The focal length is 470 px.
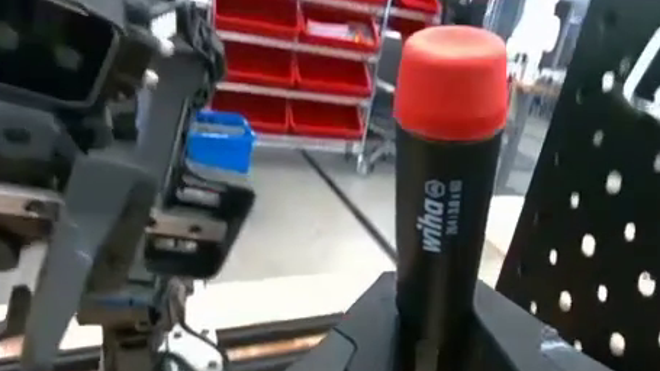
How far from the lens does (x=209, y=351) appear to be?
0.509m

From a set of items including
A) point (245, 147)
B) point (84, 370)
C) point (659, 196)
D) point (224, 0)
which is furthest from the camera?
point (224, 0)

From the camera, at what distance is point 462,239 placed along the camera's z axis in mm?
67

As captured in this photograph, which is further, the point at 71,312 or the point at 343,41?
the point at 343,41

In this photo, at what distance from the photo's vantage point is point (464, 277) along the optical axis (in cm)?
7.2

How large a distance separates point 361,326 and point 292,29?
3.283 meters

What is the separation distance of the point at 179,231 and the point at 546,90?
325.8 centimetres

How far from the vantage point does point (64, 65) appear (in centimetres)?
18.0

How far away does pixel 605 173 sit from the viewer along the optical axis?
156mm

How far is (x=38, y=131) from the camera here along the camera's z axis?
0.592 ft

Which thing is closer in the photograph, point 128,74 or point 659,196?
point 659,196

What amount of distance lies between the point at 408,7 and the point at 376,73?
2.027 feet

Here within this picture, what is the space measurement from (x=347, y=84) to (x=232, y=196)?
3.364 metres

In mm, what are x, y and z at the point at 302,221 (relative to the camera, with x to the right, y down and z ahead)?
(-158, 217, 2855)

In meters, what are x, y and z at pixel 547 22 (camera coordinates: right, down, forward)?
(1.387, -1.041, 2.890)

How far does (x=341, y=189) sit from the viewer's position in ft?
11.102

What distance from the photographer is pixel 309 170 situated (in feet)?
11.959
